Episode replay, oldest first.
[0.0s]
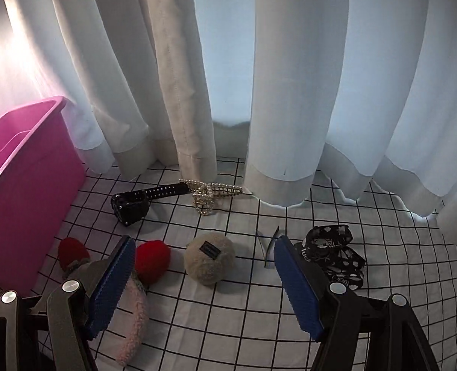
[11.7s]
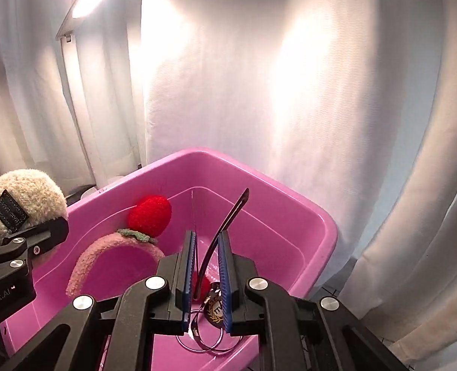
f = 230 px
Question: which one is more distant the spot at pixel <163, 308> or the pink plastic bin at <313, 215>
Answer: The pink plastic bin at <313, 215>.

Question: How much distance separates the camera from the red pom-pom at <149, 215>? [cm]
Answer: ~29.2 cm.

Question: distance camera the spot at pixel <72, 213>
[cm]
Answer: ~23.1 cm.

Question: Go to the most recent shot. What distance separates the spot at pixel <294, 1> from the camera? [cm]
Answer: ~17.3 cm.

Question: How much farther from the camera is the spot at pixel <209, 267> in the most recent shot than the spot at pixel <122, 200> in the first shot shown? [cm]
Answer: 6.1 cm.

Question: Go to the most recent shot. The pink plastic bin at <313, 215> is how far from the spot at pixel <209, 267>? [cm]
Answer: ~21.7 cm.

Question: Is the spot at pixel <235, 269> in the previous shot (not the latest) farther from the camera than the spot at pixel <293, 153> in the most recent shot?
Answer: Yes.

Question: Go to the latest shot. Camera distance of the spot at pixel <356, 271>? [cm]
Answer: ~24.1 cm.

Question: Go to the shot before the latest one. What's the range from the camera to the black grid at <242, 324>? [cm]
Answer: ~26.4 cm.

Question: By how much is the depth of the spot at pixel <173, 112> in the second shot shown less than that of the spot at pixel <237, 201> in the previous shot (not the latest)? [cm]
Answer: 9.4 cm.

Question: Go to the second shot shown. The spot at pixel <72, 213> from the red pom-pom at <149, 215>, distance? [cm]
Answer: ~10.3 cm.

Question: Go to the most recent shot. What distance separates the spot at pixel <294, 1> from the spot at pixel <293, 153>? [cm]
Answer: ~17.7 cm.

